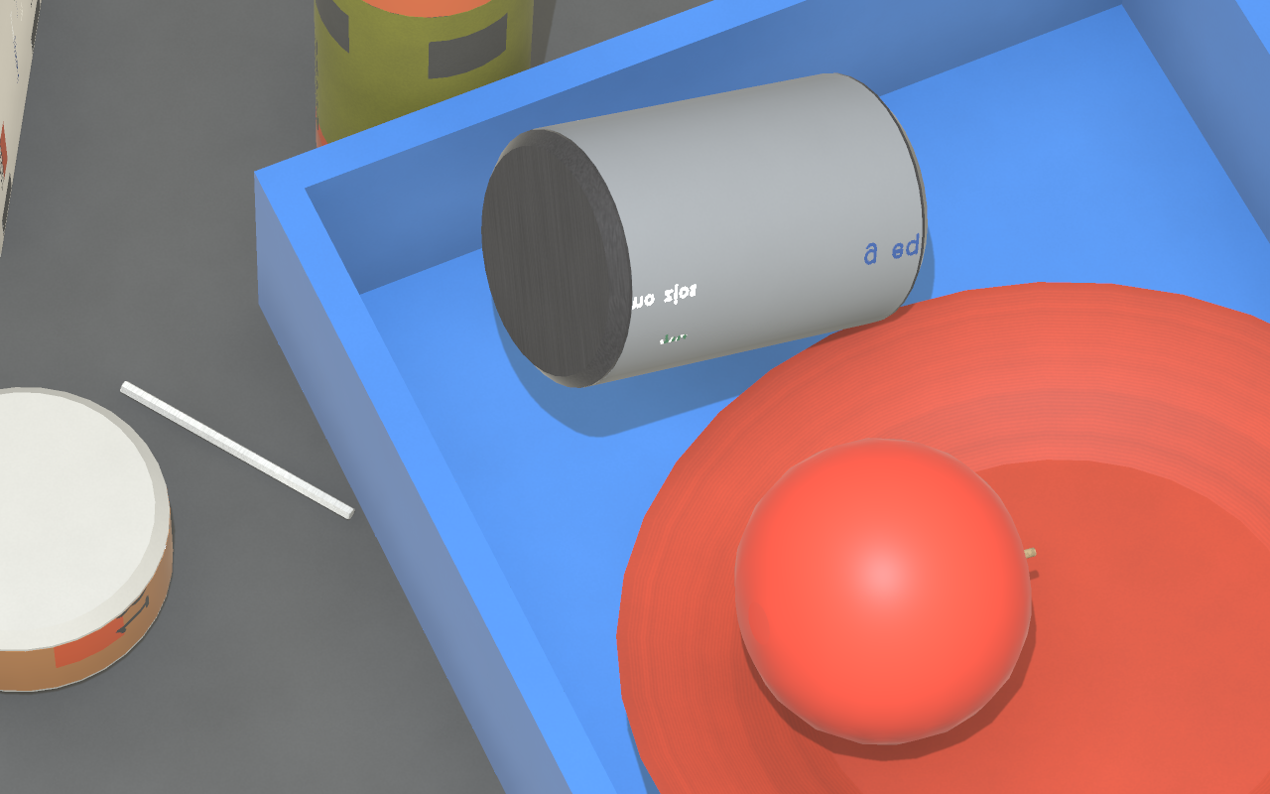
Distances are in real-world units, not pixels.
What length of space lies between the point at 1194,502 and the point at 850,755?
0.427ft

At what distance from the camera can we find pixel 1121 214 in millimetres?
1529

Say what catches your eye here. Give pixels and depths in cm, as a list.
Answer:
- can (702, 227): 139.1 cm

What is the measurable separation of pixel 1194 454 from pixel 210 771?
0.30m

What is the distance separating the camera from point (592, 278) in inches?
54.58

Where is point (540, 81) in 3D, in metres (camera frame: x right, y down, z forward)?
(-0.028, -0.092, 1.457)

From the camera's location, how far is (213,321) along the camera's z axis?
1499mm

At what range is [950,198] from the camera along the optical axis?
5.017 ft

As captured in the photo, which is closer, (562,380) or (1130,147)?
(562,380)

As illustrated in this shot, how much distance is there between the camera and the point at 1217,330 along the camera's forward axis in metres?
1.45

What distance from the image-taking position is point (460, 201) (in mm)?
1483

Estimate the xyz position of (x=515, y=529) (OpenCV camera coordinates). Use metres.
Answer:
(-0.035, 0.039, 1.466)

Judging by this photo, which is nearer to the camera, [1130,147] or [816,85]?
[816,85]

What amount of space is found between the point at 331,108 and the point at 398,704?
0.593ft

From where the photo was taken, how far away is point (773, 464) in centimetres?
144.3

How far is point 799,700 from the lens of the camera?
53.40 inches

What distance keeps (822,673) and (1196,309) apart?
18.9 centimetres
